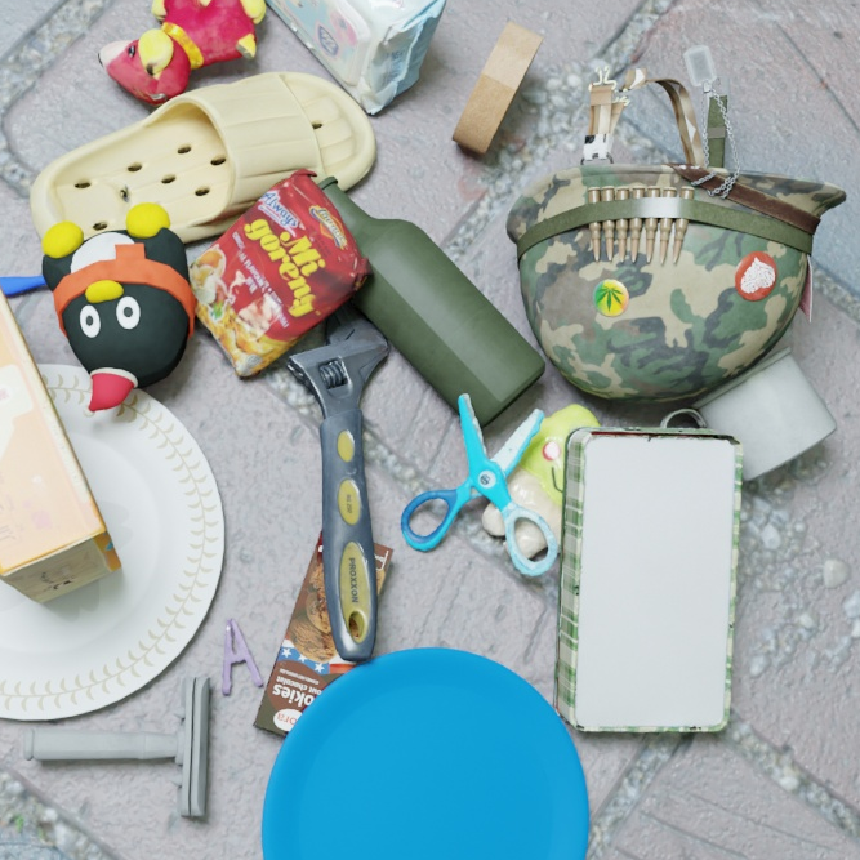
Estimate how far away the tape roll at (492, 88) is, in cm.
87.8
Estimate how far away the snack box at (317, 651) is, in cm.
80.2
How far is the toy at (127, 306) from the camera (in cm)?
79.5
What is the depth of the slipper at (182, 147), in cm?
85.0
